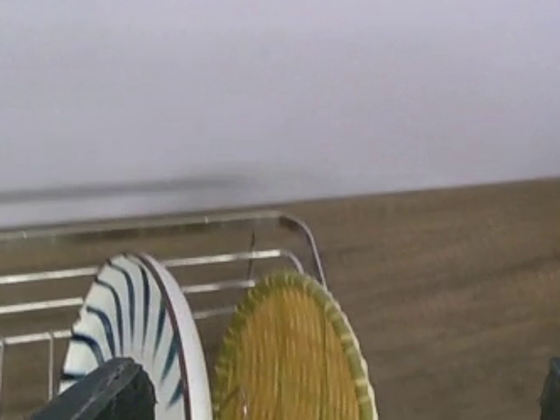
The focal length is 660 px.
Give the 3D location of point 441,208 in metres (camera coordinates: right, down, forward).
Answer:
(0.145, -0.002, 0.584)

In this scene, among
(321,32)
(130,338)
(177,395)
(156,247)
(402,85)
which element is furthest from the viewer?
(156,247)

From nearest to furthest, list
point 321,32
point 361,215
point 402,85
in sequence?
point 321,32 → point 402,85 → point 361,215

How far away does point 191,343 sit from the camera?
0.859 ft

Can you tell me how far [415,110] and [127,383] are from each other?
1.459 feet

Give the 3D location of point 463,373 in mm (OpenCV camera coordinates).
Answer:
(138, 122, 492)

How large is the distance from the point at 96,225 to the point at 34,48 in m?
0.172

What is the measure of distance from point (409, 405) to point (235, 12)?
29.5 cm

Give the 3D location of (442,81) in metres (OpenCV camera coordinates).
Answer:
(0.123, -0.097, 0.484)

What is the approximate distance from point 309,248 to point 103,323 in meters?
0.201

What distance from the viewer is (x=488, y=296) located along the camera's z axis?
53.5 centimetres

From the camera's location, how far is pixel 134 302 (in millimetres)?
349

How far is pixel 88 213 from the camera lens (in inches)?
20.81

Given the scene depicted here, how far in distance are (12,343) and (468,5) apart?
1.253 ft

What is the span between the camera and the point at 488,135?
549 millimetres

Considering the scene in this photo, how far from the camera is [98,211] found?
0.529 m

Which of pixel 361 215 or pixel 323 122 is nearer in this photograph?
pixel 323 122

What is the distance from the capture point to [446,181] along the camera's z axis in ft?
1.950

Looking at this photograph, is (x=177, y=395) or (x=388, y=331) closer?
(x=177, y=395)

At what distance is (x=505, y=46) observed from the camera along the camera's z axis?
0.466m

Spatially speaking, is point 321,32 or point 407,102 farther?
point 407,102

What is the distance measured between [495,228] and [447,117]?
12.2cm

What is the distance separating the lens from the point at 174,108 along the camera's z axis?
456 mm
